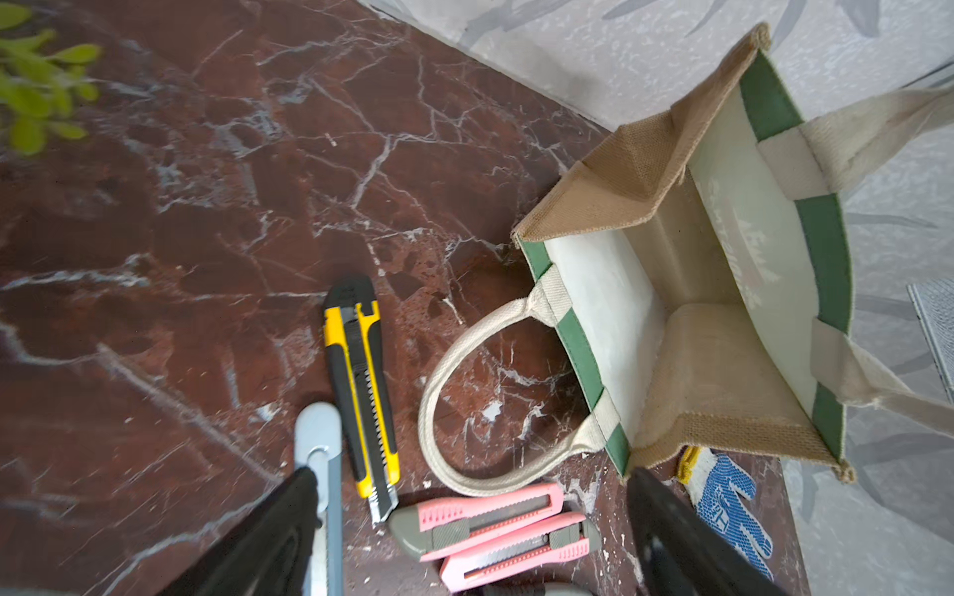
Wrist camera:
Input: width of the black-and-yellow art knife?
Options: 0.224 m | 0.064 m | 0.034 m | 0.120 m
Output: 0.034 m
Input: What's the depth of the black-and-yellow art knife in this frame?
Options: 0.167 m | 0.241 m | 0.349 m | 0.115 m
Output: 0.241 m
